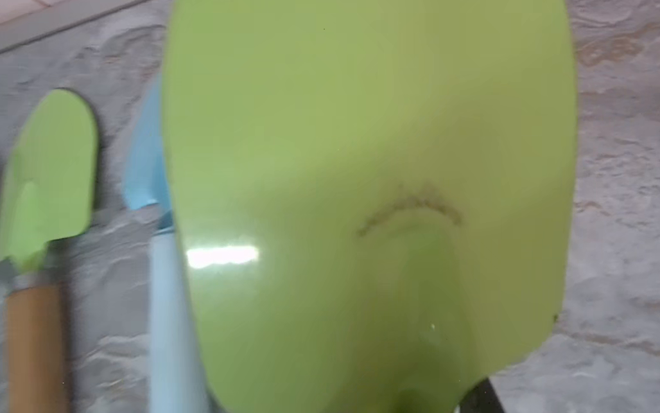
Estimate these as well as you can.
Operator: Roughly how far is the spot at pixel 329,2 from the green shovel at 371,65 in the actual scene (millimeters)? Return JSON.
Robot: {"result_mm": 10}
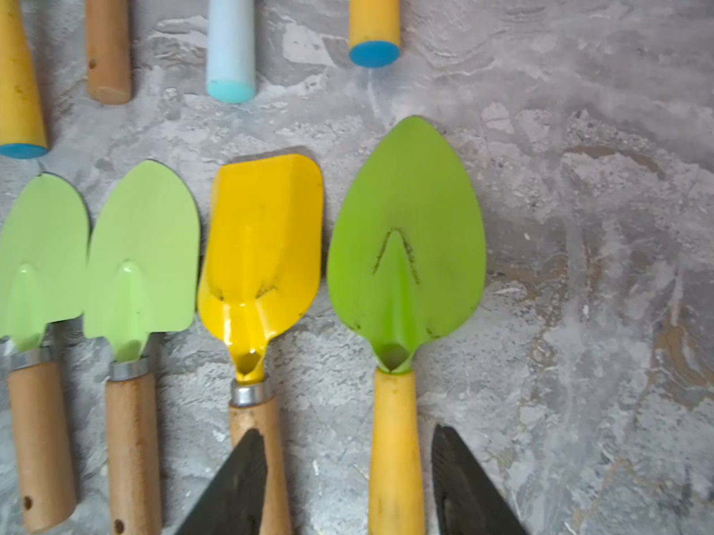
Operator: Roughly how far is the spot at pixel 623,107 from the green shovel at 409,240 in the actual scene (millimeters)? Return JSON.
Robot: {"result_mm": 111}
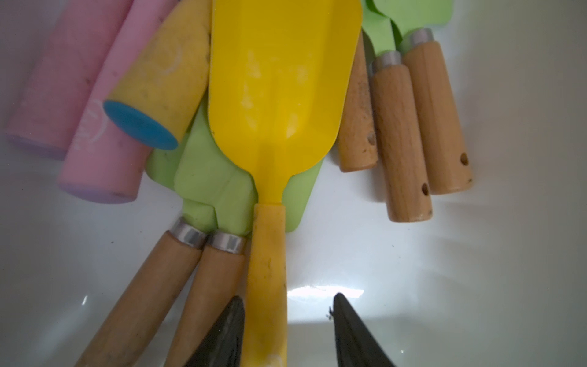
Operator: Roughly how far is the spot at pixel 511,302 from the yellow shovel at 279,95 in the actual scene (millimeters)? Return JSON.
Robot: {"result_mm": 143}
